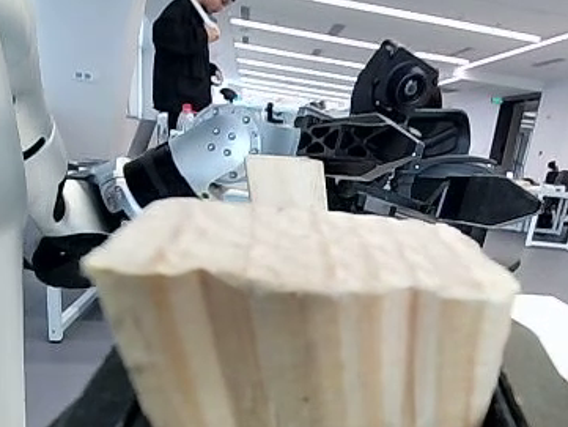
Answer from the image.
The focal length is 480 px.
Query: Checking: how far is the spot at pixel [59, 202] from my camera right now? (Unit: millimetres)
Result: roughly 384 millimetres
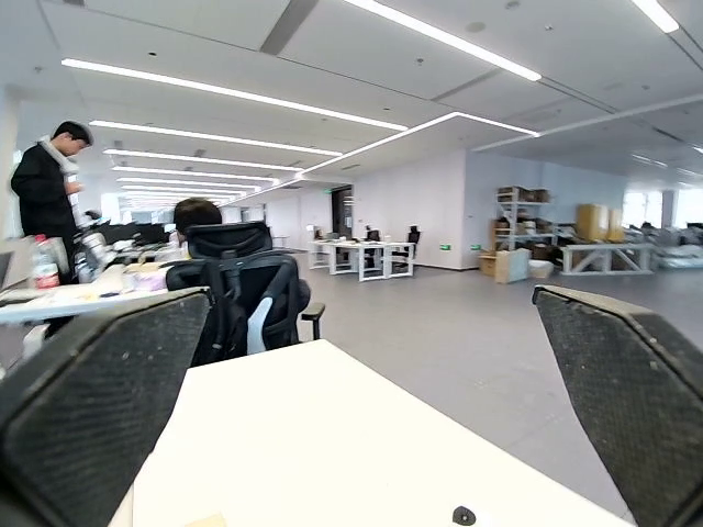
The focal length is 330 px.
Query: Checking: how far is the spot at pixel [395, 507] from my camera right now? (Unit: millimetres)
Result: roughly 400 millimetres
